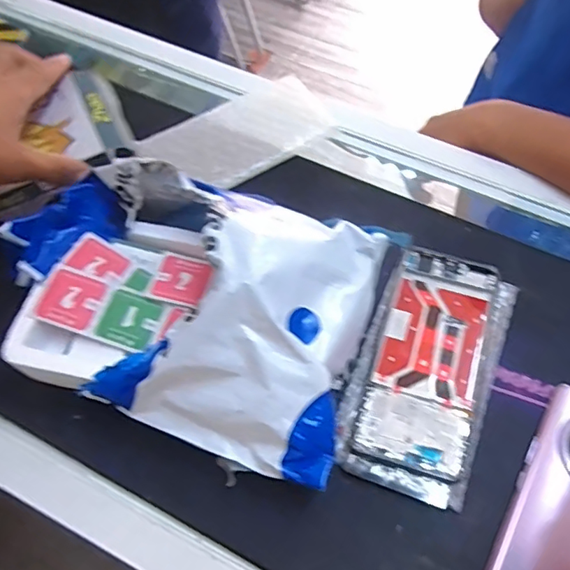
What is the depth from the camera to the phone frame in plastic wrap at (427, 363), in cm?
37.5
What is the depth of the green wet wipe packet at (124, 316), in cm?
35.5
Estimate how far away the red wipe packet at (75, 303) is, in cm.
35.1
